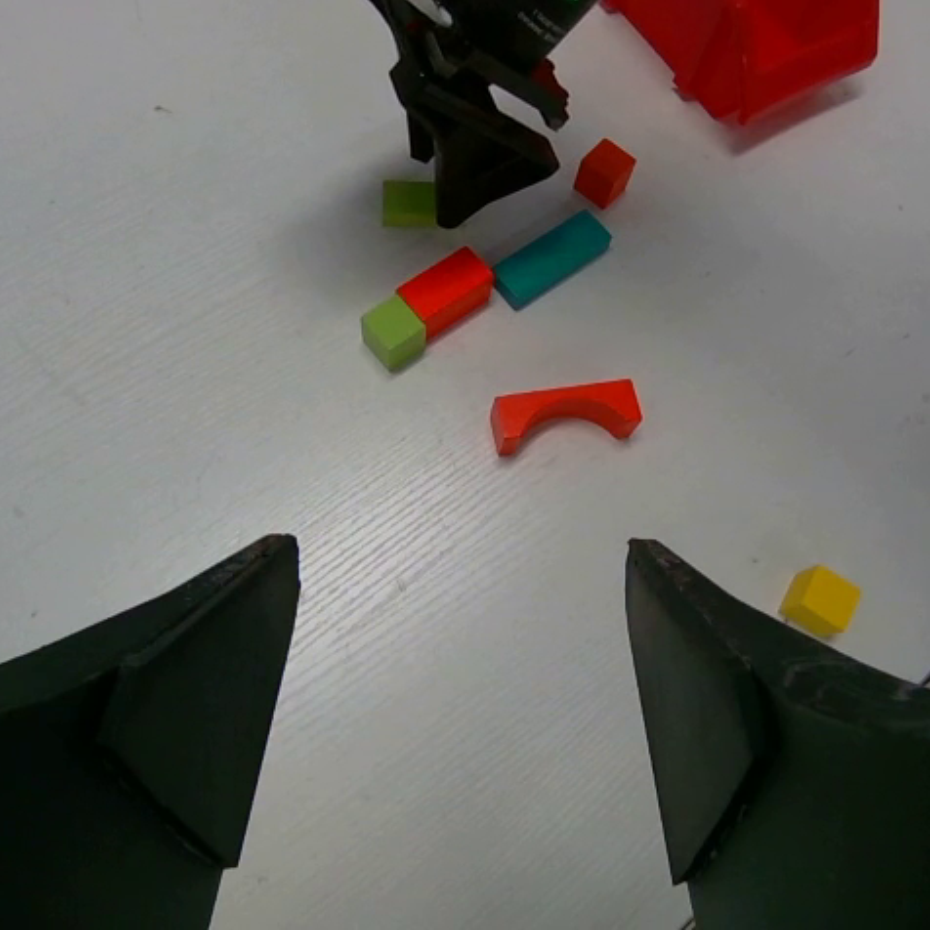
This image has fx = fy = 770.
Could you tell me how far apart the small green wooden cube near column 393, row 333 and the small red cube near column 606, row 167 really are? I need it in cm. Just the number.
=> 17.2
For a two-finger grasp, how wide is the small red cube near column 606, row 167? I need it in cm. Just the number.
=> 3.0
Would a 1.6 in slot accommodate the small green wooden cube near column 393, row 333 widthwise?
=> yes
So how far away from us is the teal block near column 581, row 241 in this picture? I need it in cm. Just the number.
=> 45.2
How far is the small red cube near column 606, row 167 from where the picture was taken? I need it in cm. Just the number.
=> 45.7
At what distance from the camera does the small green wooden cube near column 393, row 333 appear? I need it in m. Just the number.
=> 0.402
